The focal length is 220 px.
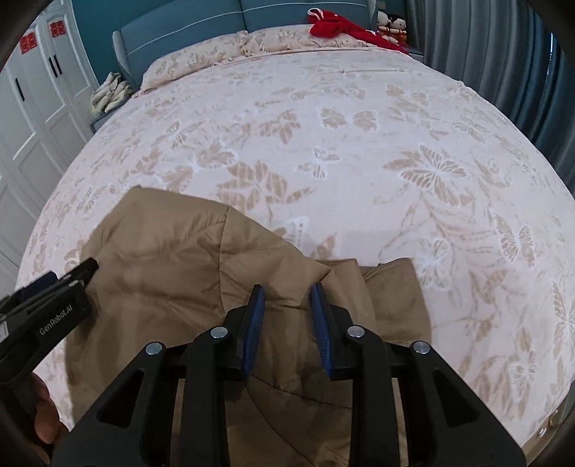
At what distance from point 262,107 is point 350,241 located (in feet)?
1.248

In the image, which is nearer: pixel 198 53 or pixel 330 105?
pixel 330 105

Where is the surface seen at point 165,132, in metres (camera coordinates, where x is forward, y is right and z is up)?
(0.458, -0.308, 0.255)

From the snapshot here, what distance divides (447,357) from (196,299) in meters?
0.208

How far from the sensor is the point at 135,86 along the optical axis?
109.5cm

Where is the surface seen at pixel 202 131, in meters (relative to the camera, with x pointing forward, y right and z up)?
(0.416, -0.182, 0.219)

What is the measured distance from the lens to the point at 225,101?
1.632 ft

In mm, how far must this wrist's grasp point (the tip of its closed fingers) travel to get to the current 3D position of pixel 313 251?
97

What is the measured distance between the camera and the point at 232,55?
87.1 centimetres

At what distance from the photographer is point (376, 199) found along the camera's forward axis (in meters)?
0.250

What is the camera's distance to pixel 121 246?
10.6 cm

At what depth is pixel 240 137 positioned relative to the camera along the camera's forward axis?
0.371 m

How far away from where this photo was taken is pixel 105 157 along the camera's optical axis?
476 millimetres

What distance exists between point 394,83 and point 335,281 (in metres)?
0.686

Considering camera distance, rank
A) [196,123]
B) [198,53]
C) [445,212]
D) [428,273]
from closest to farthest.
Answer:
1. [428,273]
2. [445,212]
3. [196,123]
4. [198,53]

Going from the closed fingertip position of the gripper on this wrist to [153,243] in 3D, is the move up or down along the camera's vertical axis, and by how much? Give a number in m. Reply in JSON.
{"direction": "up", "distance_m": 0.031}

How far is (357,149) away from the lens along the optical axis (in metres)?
0.310

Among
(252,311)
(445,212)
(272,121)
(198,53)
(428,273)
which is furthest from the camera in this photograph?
(198,53)

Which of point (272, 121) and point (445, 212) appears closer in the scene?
point (445, 212)

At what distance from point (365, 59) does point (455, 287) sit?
986 mm

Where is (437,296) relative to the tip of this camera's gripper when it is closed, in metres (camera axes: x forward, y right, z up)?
(0.043, 0.144, -0.024)

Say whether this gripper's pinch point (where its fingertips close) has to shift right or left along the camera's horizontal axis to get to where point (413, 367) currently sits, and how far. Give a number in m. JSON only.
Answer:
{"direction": "right", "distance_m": 0.040}

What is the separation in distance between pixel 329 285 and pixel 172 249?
83 millimetres

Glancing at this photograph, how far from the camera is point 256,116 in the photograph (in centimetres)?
41.3

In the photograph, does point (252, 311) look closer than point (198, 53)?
Yes

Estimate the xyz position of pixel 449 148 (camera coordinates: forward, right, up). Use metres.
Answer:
(0.299, 0.293, 0.153)

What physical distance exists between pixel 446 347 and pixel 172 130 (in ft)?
2.098
